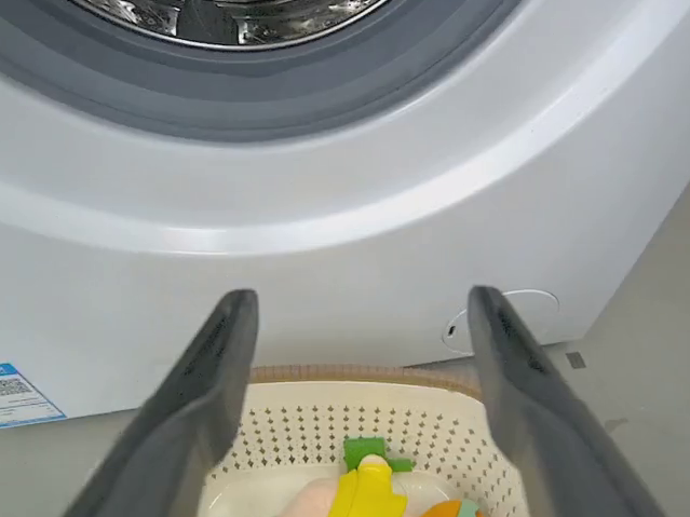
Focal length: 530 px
Query: Calculate the distance from the washing machine at (228, 223) to the surface at (649, 389).
Result: Approximately 481 millimeters.
Query: camera to the cream basket at (325, 394) longer than camera to the surface at (78, 250)? (yes/no)
Result: Yes.
Query: I want the one farther from the camera, the surface at (226, 207) or the surface at (195, 98).
Result: The surface at (226, 207).
